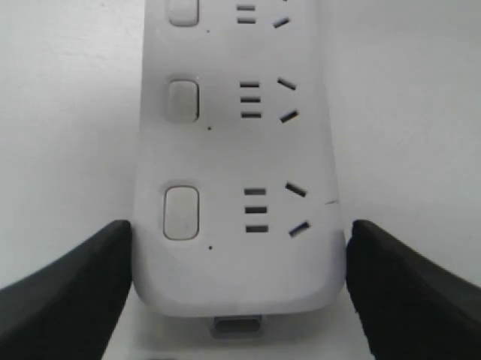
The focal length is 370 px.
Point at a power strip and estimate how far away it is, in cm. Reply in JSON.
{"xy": [239, 236], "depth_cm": 12.3}
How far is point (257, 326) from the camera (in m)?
0.137
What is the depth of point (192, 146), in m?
0.134
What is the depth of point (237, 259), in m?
0.120
